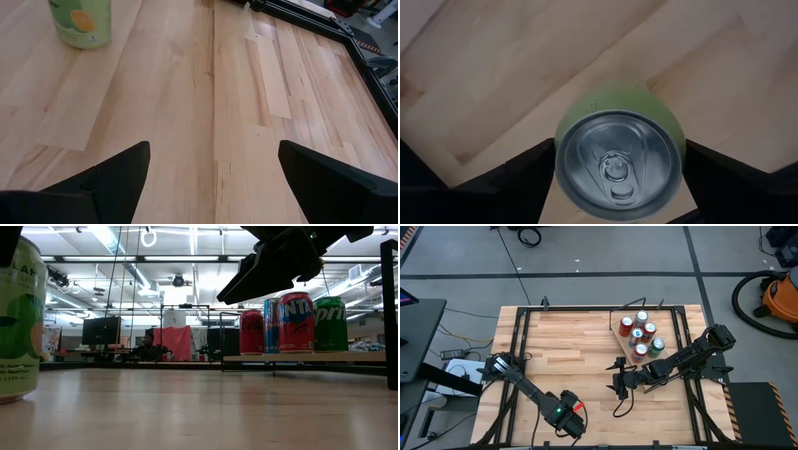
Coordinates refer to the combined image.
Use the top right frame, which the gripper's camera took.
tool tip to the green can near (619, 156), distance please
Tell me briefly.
Something like 17mm.
